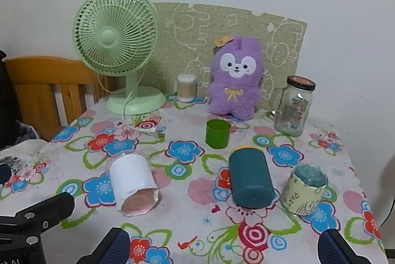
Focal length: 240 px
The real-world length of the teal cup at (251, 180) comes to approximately 4.3 inches.
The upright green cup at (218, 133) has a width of 2.0 inches.
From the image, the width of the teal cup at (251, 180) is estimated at 2.5 inches.
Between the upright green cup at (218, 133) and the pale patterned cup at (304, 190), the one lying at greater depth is the upright green cup.
